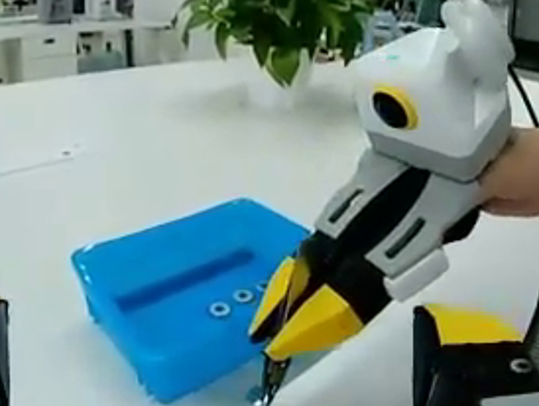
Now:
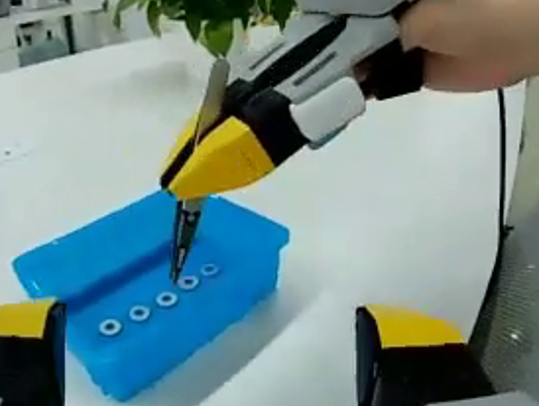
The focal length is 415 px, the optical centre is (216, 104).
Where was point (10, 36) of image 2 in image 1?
[70, 43]
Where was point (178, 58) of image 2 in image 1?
[240, 81]
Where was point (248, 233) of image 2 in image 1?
hidden
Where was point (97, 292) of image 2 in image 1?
[149, 296]
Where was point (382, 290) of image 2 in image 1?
hidden
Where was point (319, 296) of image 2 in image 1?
hidden
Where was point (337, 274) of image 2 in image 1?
hidden
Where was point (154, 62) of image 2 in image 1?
[215, 84]
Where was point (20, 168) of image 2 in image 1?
[77, 169]
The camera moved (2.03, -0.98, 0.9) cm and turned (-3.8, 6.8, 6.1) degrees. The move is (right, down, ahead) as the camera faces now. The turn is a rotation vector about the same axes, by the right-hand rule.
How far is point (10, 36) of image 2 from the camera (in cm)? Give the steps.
In image 1: (70, 43)
Lens distortion: too large to triangulate
Depth: about 239.4 cm
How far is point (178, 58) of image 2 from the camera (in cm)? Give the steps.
In image 1: (240, 81)
Lens distortion: small
Corrected for the turn = (240, 81) rotated by (3.8, -6.8, -6.1) degrees = (187, 53)
Parallax in x = 187 - 178 = 9 px, too small to triangulate
Depth: about 106.0 cm
